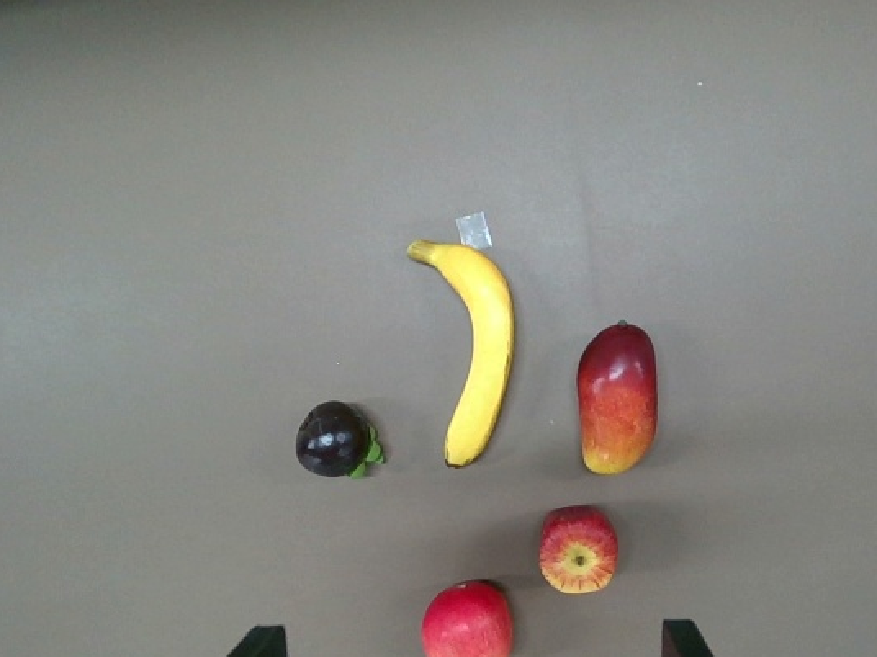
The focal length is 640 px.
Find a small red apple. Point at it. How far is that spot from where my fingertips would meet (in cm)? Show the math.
Where the fingertips would meet: at (479, 637), depth ≈ 16.4 cm
Small red apple: at (581, 545), depth ≈ 49.4 cm
Ahead = object depth - fingertip depth = 49.4 - 16.4 = 33.0 cm
Right of the fingertips ≈ 5.9 cm
Down from the fingertips ≈ 5.3 cm
Distance = sqrt(ahead^2 + right^2 + down^2) = sqrt(33.0^2 + 5.9^2 + 5.3^2) = 33.9 cm
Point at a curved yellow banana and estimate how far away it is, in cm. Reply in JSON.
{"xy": [472, 275], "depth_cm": 50.2}
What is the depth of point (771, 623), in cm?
55.1
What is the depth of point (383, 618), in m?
0.576
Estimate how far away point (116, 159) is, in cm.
54.0
